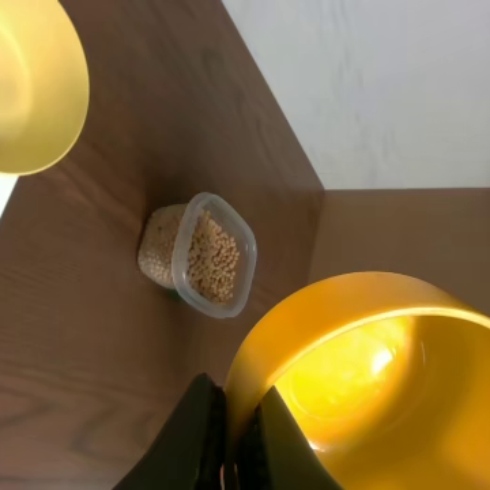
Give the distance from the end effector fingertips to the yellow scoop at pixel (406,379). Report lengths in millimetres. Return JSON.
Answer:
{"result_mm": 64}
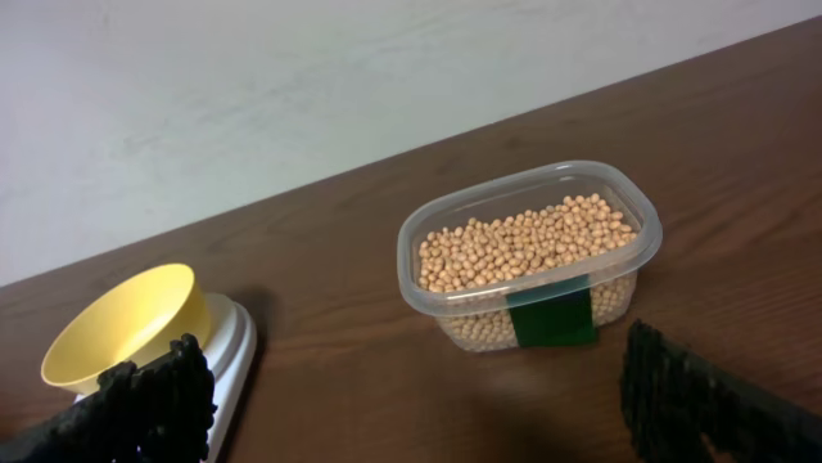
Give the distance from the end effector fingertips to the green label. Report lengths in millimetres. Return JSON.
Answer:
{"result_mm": 180}
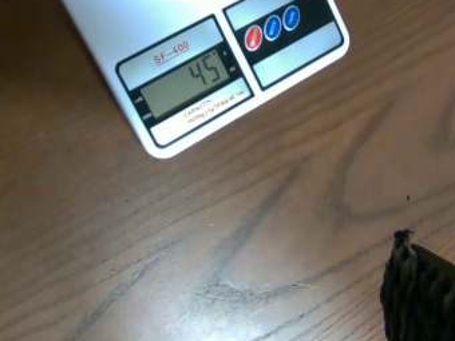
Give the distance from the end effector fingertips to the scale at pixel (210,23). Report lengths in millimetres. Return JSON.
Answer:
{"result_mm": 183}
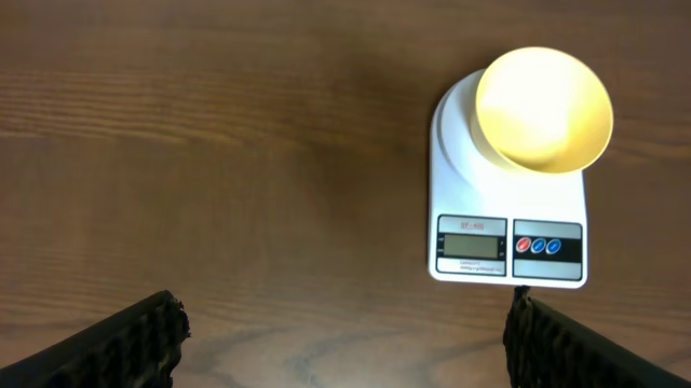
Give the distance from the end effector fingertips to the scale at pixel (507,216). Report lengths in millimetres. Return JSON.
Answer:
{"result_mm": 286}
